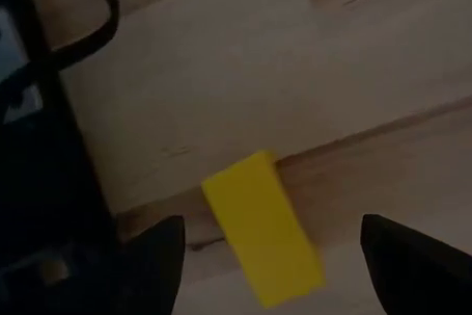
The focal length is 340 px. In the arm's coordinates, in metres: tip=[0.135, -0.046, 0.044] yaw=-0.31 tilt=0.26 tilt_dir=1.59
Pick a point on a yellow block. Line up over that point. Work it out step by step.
Yellow block: pixel (267, 238)
Spot straight below the gripper: (275, 209)
Gap right in the picture ≈ -0.003 m
Gap up in the picture ≈ -0.013 m
Picture right, in the arm's axes = (cos(yaw), sin(yaw)) = (cos(-0.31), sin(-0.31)) = (0.952, -0.305)
Picture up, in the arm's axes = (-sin(yaw), cos(yaw)) = (0.305, 0.952)
Move = gap right × picture right + gap up × picture up = -0.003 × (0.952, -0.305) + (-0.013) × (0.305, 0.952) = (-0.007, -0.011) m
New position = tip + move = (0.135, -0.046) + (-0.007, -0.011) = (0.128, -0.057) m
Distance to move = √((-0.007)² + (-0.011)²) = 0.013 m
Lined up before the move (within 0.02 m)? 0.013 < 0.02, so yes
